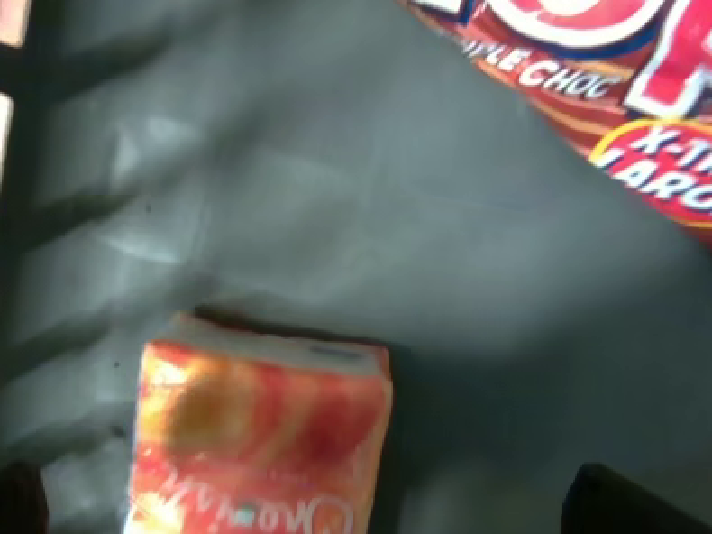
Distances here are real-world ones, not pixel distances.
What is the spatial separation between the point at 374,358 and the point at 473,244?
3.4 cm

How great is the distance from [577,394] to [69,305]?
0.12 metres

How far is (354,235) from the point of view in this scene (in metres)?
0.14

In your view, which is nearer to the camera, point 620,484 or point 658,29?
point 620,484

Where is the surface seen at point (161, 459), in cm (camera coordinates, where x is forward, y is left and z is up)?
(11.6, 4.0, -4.0)

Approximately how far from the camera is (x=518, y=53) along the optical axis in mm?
116

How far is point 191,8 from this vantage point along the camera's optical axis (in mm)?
130

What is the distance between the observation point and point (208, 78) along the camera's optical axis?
13.2cm

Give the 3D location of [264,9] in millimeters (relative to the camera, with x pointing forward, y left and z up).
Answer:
(130, 21, 57)

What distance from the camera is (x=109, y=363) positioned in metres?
0.14

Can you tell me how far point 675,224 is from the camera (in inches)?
5.32

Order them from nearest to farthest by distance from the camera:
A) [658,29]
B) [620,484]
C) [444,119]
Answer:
[620,484] < [658,29] < [444,119]

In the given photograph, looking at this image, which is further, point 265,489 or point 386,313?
point 386,313

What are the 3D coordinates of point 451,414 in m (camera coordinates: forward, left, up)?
(0.142, -0.023, -0.035)

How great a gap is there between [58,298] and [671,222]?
144mm

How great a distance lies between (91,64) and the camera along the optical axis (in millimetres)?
131

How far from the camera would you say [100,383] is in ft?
0.47

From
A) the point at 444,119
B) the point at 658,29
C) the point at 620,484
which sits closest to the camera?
the point at 620,484

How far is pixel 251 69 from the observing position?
0.433 ft

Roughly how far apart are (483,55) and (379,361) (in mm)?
66

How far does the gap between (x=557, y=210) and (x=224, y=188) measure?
76 mm

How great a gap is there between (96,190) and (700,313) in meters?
0.14

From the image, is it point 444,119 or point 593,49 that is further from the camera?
point 444,119
